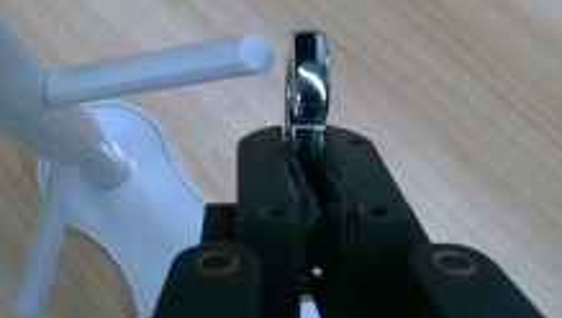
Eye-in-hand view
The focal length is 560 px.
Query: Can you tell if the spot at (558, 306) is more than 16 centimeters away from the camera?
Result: Yes
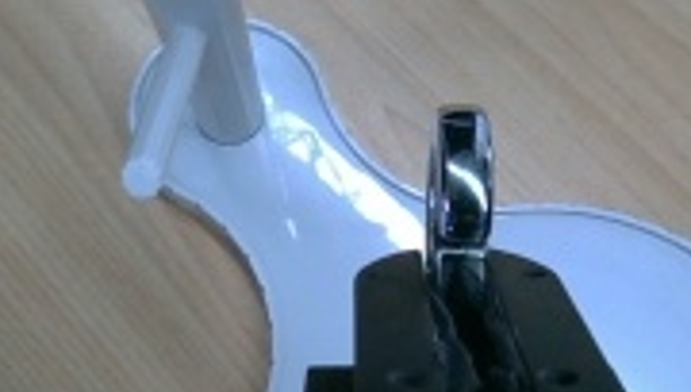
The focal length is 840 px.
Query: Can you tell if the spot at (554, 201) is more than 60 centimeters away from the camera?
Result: No
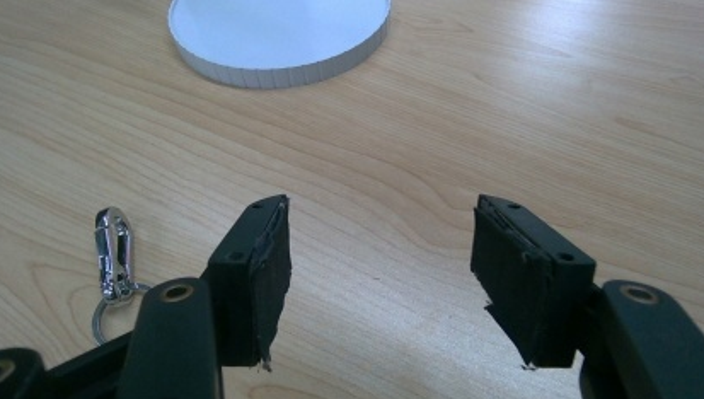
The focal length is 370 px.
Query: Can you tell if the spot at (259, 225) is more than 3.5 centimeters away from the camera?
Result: Yes
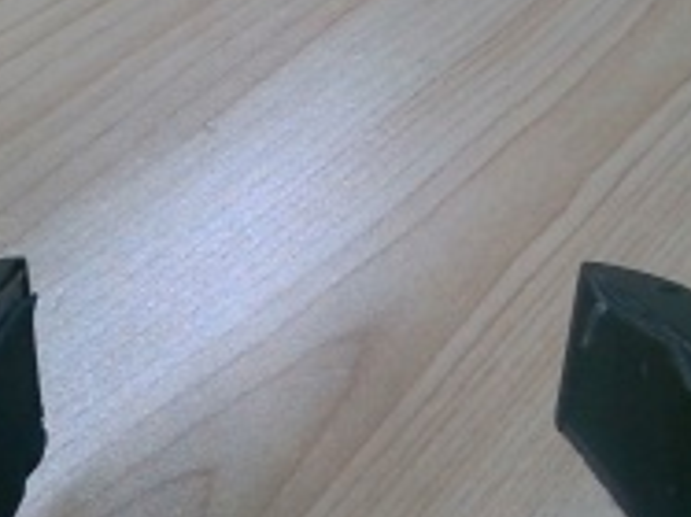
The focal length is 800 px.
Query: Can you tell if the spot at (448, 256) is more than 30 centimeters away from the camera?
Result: No
